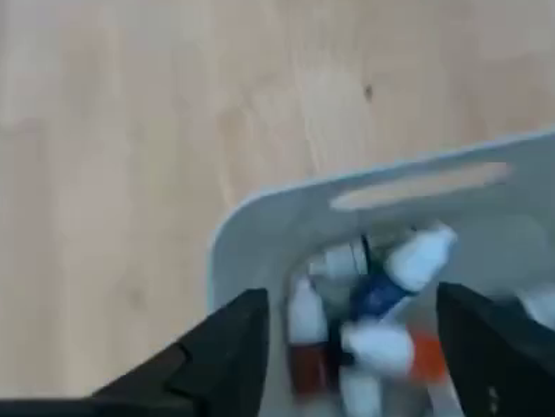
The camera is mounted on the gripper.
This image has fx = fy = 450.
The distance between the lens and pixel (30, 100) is 10 inches.
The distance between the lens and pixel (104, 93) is 10 inches.
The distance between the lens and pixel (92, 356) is 9 inches.
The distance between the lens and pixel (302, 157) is 9 inches.
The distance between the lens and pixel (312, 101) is 9 inches.
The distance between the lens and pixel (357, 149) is 8 inches.
